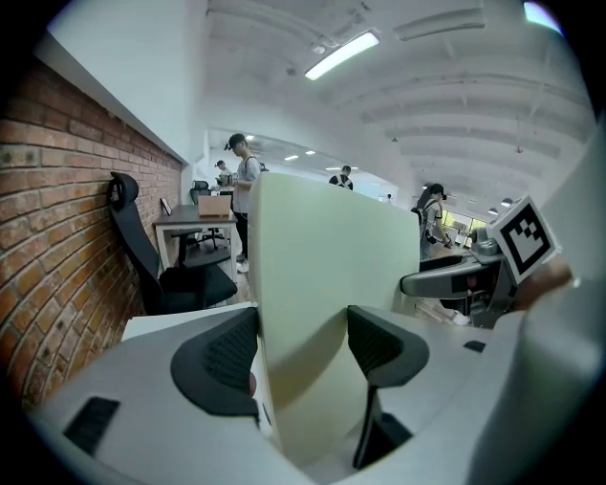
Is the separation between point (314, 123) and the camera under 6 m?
yes

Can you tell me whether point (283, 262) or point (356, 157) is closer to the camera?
Point (283, 262) is nearer.

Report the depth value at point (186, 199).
Looks like 2.0 m.

